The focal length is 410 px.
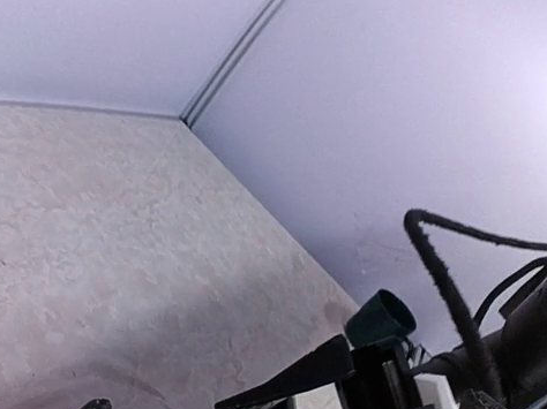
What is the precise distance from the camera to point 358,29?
30.70 inches

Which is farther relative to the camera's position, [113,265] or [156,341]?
[113,265]

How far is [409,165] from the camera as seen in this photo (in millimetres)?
761

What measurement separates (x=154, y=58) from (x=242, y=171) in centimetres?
32.4

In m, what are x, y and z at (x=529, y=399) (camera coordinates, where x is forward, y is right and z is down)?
(0.181, 0.145, 0.110)

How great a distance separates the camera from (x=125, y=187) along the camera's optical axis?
0.560 meters

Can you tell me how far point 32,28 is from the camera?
0.483 meters

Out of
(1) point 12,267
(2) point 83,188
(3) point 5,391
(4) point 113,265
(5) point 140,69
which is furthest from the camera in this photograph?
(5) point 140,69

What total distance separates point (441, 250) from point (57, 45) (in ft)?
2.526

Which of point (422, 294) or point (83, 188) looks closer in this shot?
point (83, 188)

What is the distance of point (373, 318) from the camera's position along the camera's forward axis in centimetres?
60.2

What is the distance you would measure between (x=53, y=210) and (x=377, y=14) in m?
0.698

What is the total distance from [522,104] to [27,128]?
0.830 metres

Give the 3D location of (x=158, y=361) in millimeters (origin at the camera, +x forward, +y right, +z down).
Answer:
(366, -112, 152)

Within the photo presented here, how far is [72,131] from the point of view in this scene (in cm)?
57.2

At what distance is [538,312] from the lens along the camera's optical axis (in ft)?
0.572

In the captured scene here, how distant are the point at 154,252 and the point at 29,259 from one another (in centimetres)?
16.8

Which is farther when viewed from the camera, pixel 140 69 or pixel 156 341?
pixel 140 69

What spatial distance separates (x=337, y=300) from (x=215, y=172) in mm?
338

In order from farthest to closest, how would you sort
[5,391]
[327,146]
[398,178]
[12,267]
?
[327,146] > [398,178] > [12,267] > [5,391]

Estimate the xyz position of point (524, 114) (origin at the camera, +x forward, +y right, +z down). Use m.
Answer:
(0.652, 0.467, -0.173)

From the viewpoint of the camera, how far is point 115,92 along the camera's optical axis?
721 millimetres

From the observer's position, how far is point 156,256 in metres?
0.490
